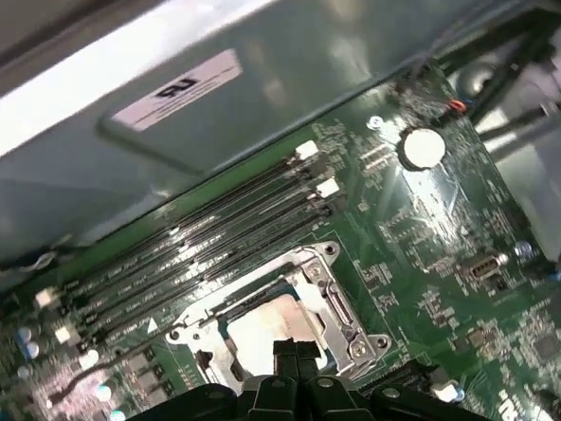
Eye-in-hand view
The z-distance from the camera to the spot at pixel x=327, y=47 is 111 millimetres.
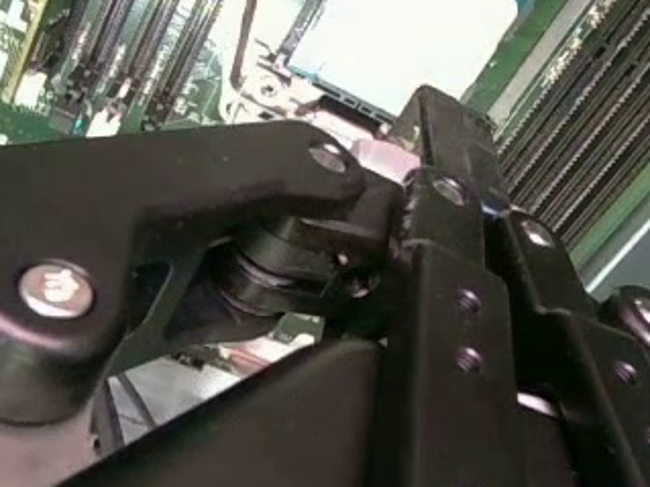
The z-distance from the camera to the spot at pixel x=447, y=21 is 199 millimetres.
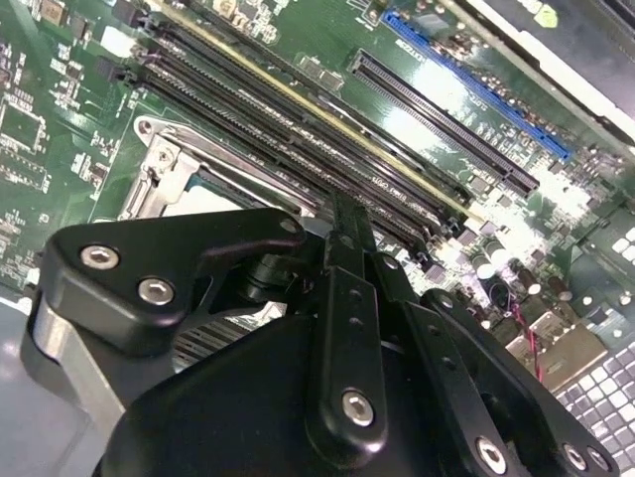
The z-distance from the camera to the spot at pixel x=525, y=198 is 162 millimetres.
